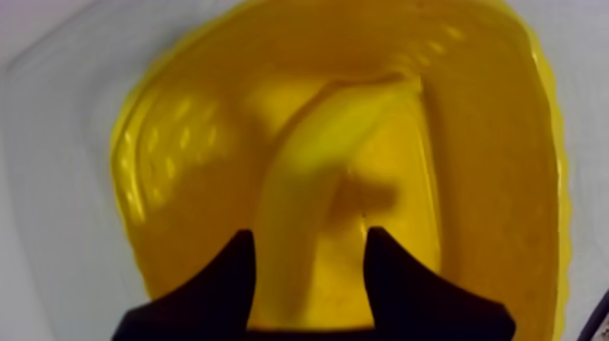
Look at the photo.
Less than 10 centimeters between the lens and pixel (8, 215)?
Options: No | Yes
No
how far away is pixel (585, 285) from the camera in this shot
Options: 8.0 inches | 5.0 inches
8.0 inches
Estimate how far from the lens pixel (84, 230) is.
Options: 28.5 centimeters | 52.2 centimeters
28.5 centimeters
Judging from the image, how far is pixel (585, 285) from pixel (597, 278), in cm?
1.3 centimeters
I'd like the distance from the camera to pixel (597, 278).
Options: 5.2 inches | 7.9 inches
7.9 inches
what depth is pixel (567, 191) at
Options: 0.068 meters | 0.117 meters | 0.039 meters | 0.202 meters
0.202 meters
